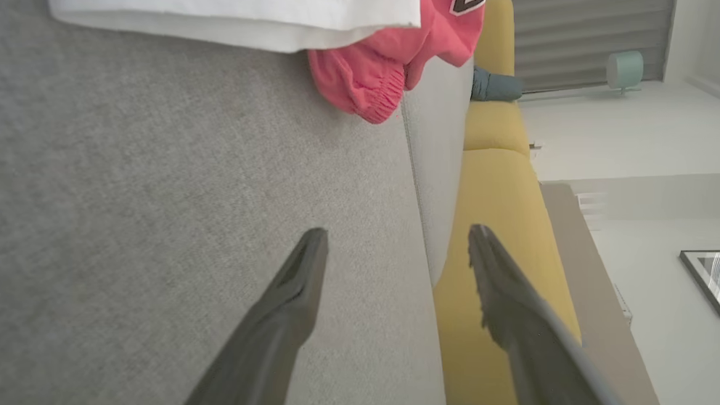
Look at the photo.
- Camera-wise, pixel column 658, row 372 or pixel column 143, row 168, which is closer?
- Pixel column 143, row 168.
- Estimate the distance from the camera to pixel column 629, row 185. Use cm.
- 176.6cm.
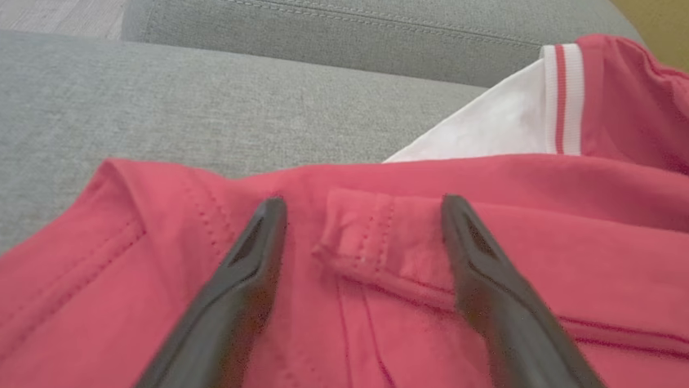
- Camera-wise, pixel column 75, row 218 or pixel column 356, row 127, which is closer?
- Pixel column 75, row 218.
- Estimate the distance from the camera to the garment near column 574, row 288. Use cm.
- 9.4cm.
